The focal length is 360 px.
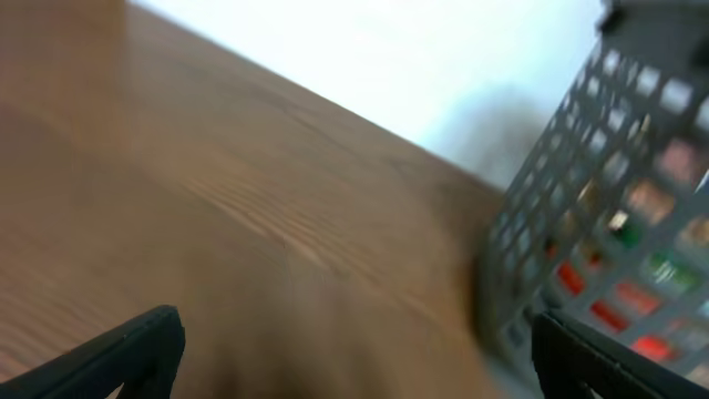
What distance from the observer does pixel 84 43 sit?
17.47 inches

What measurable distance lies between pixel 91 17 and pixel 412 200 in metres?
0.516

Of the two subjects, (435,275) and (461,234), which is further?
(461,234)

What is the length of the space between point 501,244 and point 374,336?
0.151 meters

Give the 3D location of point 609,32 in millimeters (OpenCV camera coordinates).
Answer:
(207, -137, 292)

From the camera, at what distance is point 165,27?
0.576m

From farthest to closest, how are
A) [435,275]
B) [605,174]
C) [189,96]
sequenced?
[189,96], [435,275], [605,174]

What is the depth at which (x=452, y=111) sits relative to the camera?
57.9cm

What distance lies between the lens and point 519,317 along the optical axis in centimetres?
26.3

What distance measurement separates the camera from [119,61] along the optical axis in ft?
1.449

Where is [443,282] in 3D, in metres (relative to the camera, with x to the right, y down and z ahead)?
(0.089, 0.084, 0.369)

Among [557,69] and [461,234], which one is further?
[557,69]

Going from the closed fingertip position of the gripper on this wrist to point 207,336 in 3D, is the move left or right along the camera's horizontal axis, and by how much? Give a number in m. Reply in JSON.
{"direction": "left", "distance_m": 0.096}

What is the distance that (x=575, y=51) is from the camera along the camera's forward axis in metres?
0.498

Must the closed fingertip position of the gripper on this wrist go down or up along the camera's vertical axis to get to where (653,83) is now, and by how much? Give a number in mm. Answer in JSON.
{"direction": "up", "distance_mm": 101}

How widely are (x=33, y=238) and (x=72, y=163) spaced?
3.33 inches

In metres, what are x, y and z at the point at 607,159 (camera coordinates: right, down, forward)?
(0.160, -0.026, 0.227)

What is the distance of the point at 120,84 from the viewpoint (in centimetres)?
40.6

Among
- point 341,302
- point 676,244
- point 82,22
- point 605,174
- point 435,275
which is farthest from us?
point 82,22

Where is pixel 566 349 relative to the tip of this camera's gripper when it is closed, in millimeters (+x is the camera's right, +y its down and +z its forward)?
(48, 0, -16)

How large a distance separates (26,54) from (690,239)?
1.905ft

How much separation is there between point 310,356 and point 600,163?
234 mm

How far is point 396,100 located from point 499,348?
1.384 feet

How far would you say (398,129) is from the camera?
0.617 metres

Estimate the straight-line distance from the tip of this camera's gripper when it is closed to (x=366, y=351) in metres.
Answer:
0.194

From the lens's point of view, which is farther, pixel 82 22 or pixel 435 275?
pixel 82 22

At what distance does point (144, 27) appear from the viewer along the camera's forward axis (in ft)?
1.796
